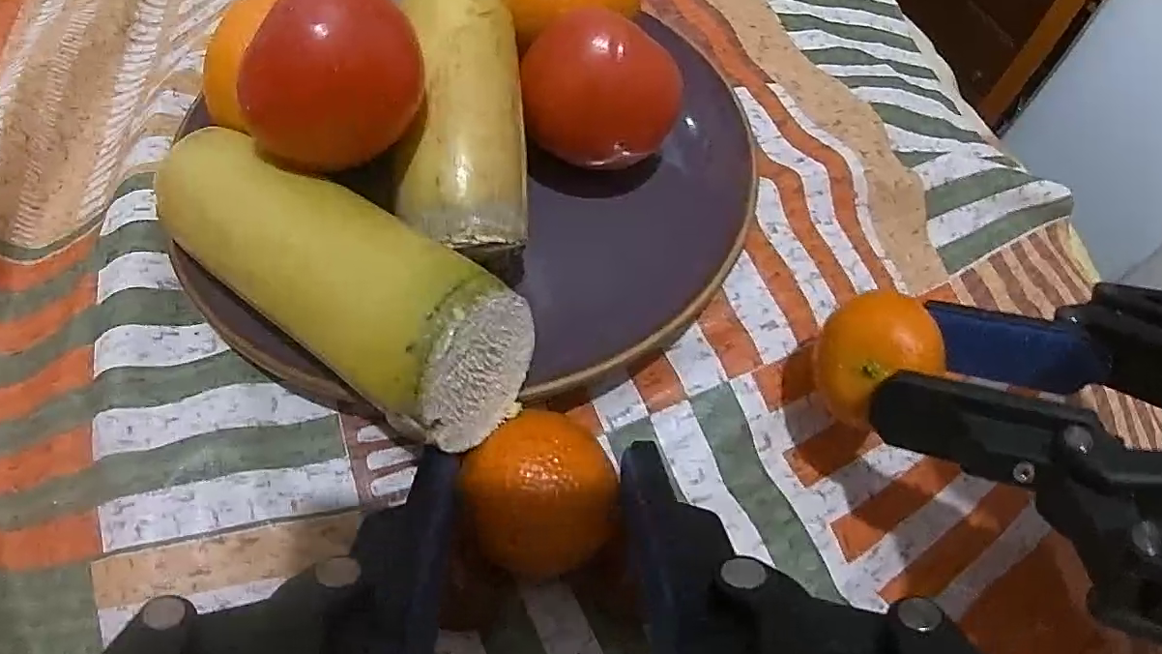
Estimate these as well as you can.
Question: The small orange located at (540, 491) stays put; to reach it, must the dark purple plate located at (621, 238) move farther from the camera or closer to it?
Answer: closer

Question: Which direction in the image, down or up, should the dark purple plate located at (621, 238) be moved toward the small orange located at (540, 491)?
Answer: down

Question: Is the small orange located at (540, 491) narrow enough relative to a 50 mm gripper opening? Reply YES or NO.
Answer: YES.

